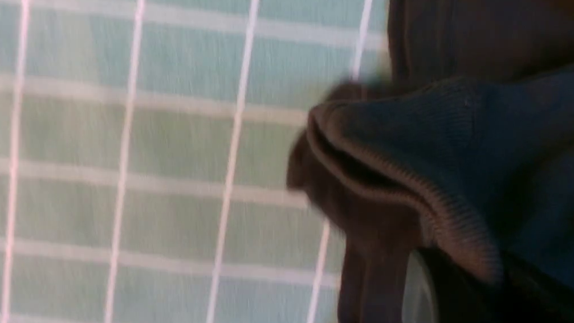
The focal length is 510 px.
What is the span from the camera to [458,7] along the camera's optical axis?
0.718 ft

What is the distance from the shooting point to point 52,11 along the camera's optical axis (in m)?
0.211

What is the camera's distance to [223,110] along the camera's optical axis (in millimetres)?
223

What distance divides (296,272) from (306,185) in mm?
42

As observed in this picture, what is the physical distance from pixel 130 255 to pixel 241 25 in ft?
0.377

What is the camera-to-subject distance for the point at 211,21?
0.216 m

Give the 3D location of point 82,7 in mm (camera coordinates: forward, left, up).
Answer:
(211, 85, 64)

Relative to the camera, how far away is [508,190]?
0.739 feet

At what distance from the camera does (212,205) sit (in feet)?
0.759

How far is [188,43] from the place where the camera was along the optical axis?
0.217 meters

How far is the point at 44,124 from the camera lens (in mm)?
219

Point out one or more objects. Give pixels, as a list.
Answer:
- ribbed hem (406, 175)

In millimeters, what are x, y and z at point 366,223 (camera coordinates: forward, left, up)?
(226, -34, -27)

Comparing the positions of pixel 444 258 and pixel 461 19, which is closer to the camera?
pixel 444 258

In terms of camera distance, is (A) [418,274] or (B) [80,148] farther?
(B) [80,148]

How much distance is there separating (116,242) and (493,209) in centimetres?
16.6

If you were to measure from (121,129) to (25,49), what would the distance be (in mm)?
51
